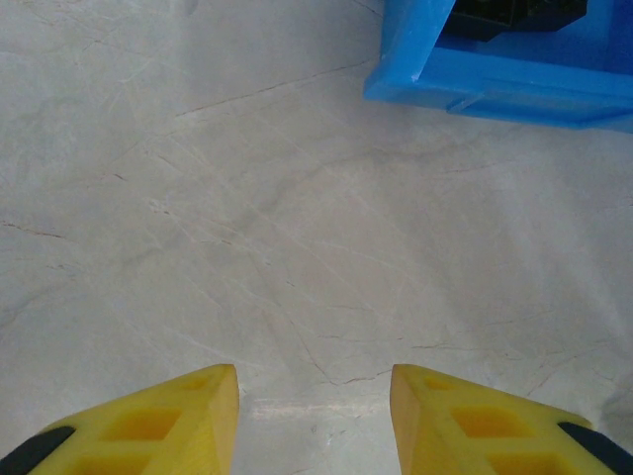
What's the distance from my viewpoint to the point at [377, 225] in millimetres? Somewhere near 206 mm.
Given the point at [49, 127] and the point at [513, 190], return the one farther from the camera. I think the point at [513, 190].
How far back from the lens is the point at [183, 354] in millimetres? The depth is 198 mm.
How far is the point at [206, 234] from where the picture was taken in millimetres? Roughly 194 mm.
